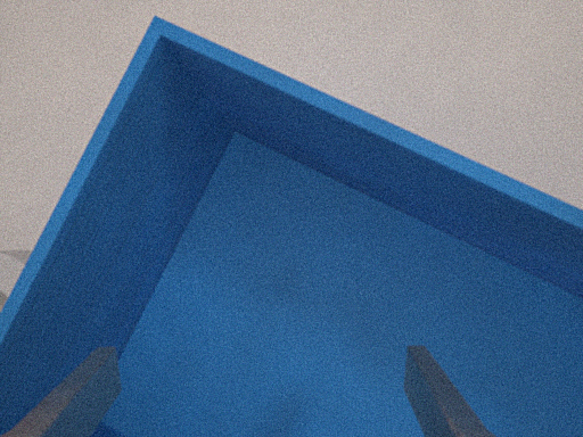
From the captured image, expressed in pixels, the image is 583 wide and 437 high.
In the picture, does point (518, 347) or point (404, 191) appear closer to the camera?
point (404, 191)

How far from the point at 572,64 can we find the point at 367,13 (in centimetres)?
10.3

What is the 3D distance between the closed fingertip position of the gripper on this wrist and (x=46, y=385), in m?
0.080

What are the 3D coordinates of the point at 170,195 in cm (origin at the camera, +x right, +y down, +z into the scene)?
(-5.0, -1.0, 13.7)

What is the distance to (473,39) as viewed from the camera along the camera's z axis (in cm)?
16.8

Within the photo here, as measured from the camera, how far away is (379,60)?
0.171 meters

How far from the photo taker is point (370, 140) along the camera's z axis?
0.090m

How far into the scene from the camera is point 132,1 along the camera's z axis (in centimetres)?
18.3

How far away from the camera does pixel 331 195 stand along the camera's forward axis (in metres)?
0.165

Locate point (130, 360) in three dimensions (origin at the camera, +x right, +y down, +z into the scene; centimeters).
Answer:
(-8.1, 7.1, 16.8)

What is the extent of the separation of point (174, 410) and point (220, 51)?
16.3 centimetres

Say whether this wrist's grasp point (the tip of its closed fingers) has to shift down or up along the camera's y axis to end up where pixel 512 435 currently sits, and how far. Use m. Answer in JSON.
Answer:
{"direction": "down", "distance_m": 0.055}

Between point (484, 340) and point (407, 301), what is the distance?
0.129 feet

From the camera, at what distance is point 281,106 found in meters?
0.098

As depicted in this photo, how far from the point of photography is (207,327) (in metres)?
0.166

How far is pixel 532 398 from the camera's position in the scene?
0.153 meters

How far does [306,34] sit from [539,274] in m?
0.160

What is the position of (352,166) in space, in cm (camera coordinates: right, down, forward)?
(2.3, -1.9, 12.5)

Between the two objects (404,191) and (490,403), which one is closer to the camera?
(404,191)

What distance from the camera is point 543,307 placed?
15.5cm

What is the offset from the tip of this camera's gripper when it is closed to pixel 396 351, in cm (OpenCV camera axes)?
(5.9, 1.9, 6.1)

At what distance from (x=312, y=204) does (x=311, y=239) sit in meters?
0.017

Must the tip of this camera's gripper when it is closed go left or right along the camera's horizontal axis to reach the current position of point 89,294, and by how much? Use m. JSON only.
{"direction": "left", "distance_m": 0.061}

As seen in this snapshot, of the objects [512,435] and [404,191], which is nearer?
[404,191]

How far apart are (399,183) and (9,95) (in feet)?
0.697
